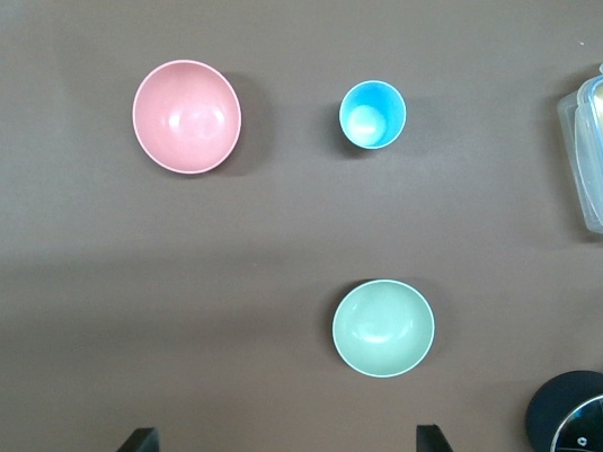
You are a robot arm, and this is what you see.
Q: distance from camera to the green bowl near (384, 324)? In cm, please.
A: 61.7 centimeters
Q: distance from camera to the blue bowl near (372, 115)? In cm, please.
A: 57.2 centimeters
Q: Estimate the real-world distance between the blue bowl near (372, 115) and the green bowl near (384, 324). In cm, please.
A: 28.4 centimeters
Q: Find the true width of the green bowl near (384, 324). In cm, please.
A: 13.7 centimeters
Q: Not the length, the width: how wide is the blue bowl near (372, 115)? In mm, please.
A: 87 millimeters
